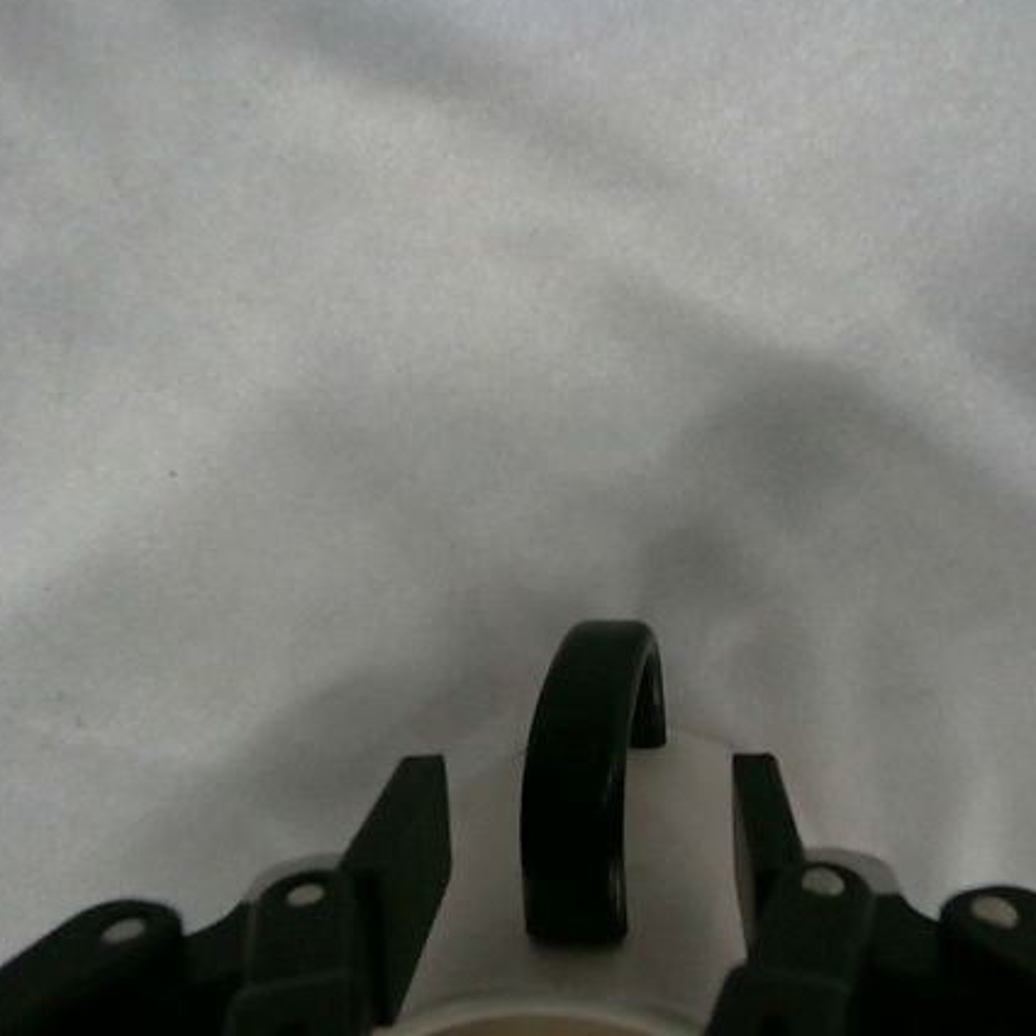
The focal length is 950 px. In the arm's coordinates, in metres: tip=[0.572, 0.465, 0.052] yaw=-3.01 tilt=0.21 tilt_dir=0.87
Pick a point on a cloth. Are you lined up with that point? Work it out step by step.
Cloth: at (876, 281)
Going straight down, the gripper lands at: (590, 798)
Gap right in the image ≈ 0.048 m
Gap up in the image ≈ 0.084 m
Image right, in the arm's axes = (cos(yaw), sin(yaw)) = (cos(-3.01), sin(-3.01)) = (-0.991, -0.131)
Image up, in the arm's axes = (-sin(yaw), cos(yaw)) = (0.131, -0.991)
Move = gap right × image right + gap up × image up = 0.048 × (-0.991, -0.131) + 0.084 × (0.131, -0.991) = (-0.037, -0.090) m
Goal = tip + move = (0.572, 0.465) + (-0.037, -0.090) = (0.535, 0.375) m
Distance to move = √((-0.037)² + (-0.090)²) = 0.097 m
Lined up (within 0.02 m)? 0.097 ≥ 0.02, so no
